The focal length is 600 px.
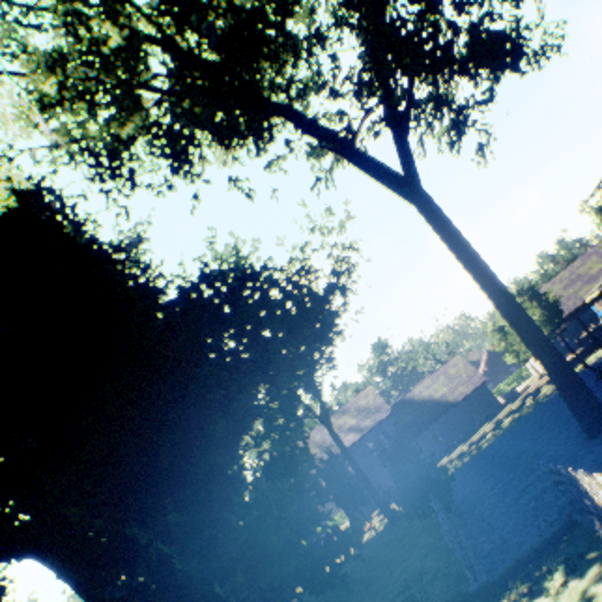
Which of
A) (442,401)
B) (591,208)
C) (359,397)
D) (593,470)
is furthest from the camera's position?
(359,397)

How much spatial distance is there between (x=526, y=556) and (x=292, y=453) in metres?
17.9

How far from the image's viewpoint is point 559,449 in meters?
17.7

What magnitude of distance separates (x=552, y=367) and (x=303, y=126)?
36.6 feet

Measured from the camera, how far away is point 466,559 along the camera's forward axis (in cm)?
1218

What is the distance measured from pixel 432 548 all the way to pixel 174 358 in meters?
13.0

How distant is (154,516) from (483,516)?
43.1ft

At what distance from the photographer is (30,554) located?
118 feet

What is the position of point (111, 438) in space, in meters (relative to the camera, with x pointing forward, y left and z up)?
(23.54, 6.97, -5.33)

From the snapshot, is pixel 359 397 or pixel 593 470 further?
pixel 359 397

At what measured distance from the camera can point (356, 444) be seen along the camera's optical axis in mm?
61540

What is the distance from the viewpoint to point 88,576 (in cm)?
2464

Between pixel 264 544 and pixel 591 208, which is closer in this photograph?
pixel 264 544

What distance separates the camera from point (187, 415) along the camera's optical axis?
27.1 meters

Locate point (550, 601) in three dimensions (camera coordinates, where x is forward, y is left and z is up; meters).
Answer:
(7.91, -3.71, -4.49)

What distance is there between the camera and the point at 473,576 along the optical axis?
1093 centimetres

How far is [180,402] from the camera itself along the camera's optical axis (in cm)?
2708

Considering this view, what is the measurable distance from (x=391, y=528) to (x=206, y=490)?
1360cm

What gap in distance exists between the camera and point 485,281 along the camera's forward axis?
17.4m

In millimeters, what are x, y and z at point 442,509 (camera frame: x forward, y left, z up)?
(18626, -4652, -6937)

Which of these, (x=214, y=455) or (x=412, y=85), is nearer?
(x=412, y=85)

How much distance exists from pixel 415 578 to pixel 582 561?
13.4 metres

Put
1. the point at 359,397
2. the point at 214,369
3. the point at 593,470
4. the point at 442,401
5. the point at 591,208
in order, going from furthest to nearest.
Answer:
1. the point at 359,397
2. the point at 442,401
3. the point at 591,208
4. the point at 214,369
5. the point at 593,470
